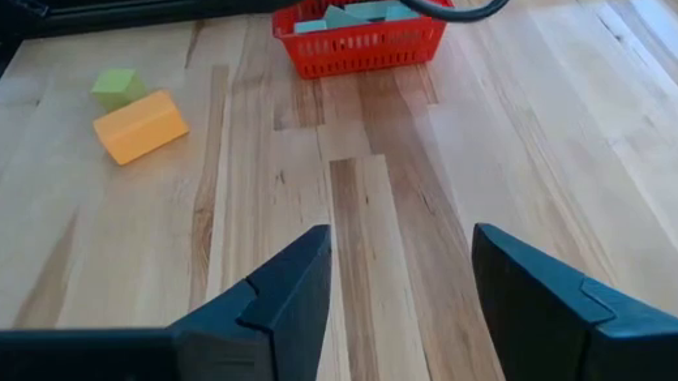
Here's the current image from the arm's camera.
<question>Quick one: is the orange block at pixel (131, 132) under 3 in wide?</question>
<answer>Yes</answer>
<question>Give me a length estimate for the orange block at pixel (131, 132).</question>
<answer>2.3 in</answer>
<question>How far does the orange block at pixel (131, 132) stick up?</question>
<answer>1.3 in</answer>
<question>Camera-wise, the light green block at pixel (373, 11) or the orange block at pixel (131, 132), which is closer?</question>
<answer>The orange block</answer>
